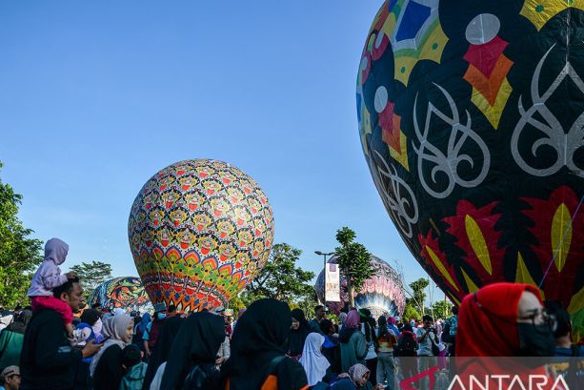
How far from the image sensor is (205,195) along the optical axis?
18.7m

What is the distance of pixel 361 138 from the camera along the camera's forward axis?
916cm

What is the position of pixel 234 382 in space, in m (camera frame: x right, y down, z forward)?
(-0.36, 1.17, 3.19)

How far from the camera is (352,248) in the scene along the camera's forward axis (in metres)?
36.8

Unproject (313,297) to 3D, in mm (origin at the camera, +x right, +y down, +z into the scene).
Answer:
(2661, 12396, 61921)

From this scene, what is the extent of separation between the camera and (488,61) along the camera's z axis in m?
6.17

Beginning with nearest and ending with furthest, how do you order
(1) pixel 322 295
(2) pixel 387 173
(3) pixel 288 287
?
(2) pixel 387 173 → (1) pixel 322 295 → (3) pixel 288 287

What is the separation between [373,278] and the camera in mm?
38387

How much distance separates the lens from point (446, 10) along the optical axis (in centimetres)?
665

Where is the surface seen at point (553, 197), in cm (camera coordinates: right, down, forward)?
(300, 3, 585)

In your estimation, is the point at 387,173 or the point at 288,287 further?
the point at 288,287

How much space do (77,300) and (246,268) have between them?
15557 millimetres

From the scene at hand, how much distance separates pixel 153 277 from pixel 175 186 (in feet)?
11.4

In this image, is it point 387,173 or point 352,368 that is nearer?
point 352,368

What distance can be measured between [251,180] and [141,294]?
68.2ft

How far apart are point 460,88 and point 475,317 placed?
4.93 m

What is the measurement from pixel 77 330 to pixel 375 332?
709 cm

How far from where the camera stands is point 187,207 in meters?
18.4

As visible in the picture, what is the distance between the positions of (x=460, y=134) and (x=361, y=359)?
514cm

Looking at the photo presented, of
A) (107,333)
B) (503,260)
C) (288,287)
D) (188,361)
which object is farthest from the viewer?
(288,287)

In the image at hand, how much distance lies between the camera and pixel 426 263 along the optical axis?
7746 mm

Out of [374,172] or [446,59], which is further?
[374,172]

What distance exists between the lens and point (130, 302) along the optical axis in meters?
36.9
